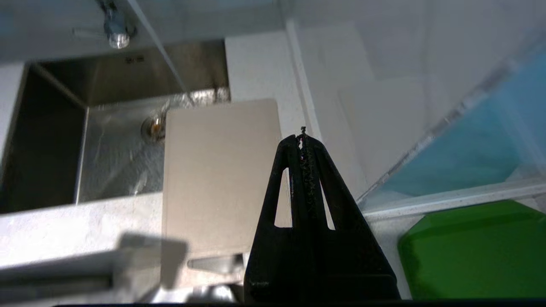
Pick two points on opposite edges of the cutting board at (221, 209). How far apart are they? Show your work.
True size: about 37.2 cm
Opposite edges: (220, 282), (223, 104)
Apparent size = sqrt((223 - 220)^2 + (282 - 104)^2) = 178 px
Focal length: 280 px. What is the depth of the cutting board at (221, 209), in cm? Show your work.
Distance = focal length * true size / apparent size = 280 * 37.2 / 178 = 58.5 cm
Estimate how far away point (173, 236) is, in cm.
51.7
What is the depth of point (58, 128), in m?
0.79
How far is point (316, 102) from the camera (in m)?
0.57
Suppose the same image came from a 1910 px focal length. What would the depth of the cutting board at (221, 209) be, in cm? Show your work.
Distance = focal length * true size / apparent size = 1910 * 37.2 / 178 = 399.2 cm
